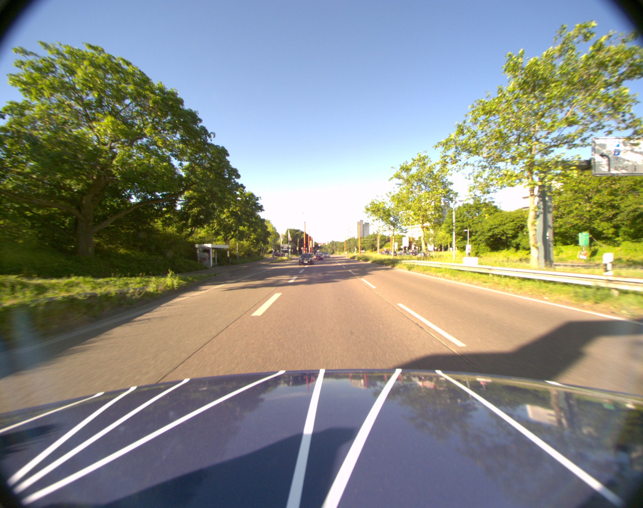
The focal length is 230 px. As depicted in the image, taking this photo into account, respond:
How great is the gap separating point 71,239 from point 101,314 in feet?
29.7

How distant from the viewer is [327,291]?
966 cm

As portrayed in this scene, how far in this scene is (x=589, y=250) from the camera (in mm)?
30040

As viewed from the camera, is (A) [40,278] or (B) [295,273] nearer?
(A) [40,278]

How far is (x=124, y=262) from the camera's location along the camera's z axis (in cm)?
1318

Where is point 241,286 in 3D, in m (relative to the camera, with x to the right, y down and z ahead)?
(-4.31, 1.57, 11.95)

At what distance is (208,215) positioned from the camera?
16.6m

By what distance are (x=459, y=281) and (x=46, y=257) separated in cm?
1852

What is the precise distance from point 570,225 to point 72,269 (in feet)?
181

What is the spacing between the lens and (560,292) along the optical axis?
22.1 feet

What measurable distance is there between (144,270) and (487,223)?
5207 centimetres

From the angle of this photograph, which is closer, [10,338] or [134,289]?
[10,338]

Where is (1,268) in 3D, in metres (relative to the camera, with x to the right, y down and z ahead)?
(-11.35, 0.41, 7.97)

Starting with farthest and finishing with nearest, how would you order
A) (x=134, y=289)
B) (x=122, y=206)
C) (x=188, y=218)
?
(x=188, y=218)
(x=122, y=206)
(x=134, y=289)

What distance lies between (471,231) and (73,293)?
67.5 m

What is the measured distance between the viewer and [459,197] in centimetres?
2177

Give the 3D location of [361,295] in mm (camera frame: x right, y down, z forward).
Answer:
(1494, 1473, 8639)

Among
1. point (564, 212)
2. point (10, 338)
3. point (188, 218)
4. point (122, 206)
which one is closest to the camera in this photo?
point (10, 338)

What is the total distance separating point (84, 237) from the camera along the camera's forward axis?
11.1 metres

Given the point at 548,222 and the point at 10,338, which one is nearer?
the point at 10,338

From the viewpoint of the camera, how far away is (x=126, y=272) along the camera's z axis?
12.7 m

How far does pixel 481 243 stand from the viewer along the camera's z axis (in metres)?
50.5

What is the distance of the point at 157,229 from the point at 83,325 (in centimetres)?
1636
